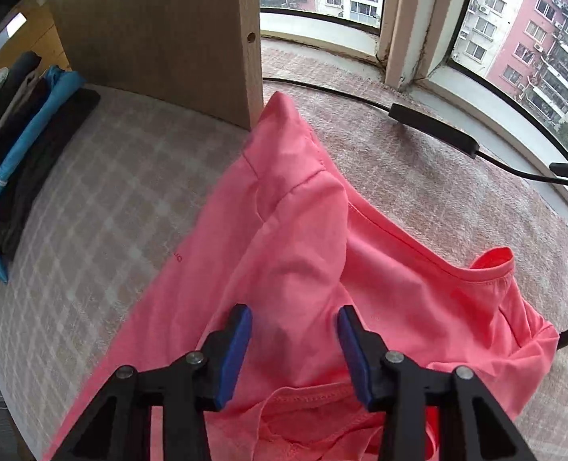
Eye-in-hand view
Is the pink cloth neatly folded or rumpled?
Rumpled
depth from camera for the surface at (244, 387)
It's 4.1 in away.
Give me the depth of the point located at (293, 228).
That's 4.3 in.
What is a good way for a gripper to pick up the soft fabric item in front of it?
Pinch a raised fold gently
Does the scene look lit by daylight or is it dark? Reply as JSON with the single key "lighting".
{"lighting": "daylight"}
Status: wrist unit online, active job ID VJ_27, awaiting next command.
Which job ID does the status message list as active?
The active job ID is VJ_27.
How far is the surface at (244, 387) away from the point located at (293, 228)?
It comes to 3.3 in.
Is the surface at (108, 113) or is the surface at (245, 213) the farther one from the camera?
The surface at (108, 113) is the farther one.
